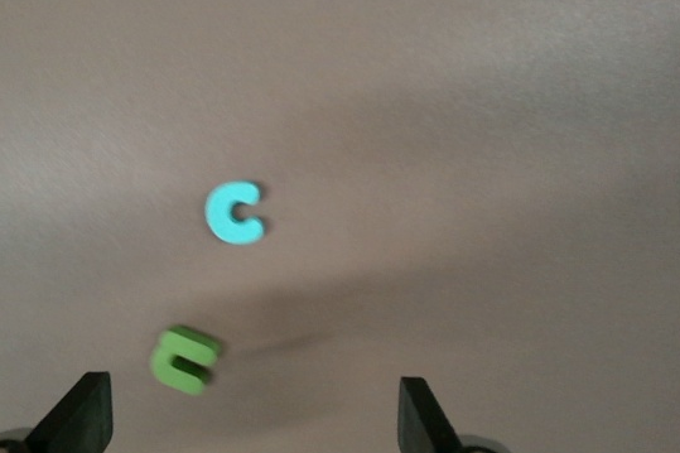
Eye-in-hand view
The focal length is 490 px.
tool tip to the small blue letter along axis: 3.7 cm.
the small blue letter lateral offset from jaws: 1.0 cm left.
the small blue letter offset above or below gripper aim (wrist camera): 5.2 cm up.
